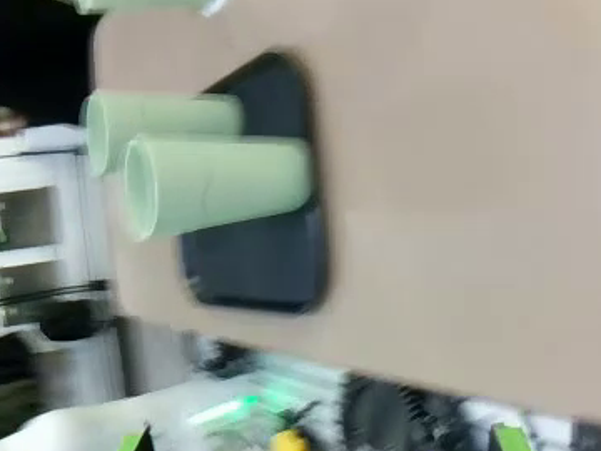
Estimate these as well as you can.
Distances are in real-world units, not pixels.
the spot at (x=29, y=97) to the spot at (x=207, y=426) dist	1328 millimetres
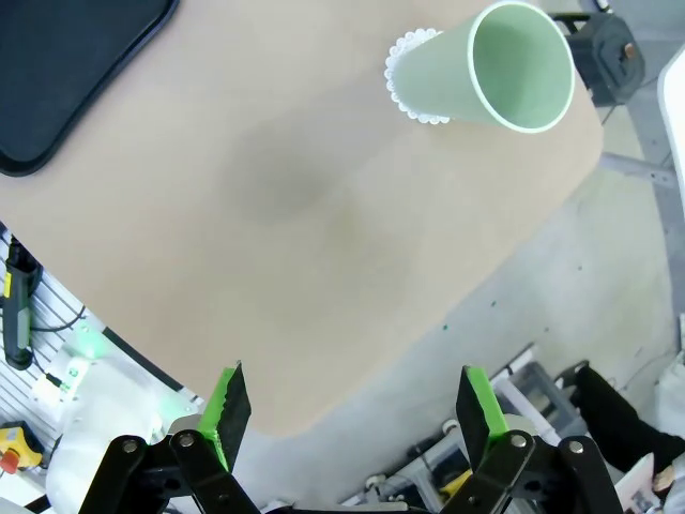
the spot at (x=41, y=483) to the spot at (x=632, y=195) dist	2430 millimetres
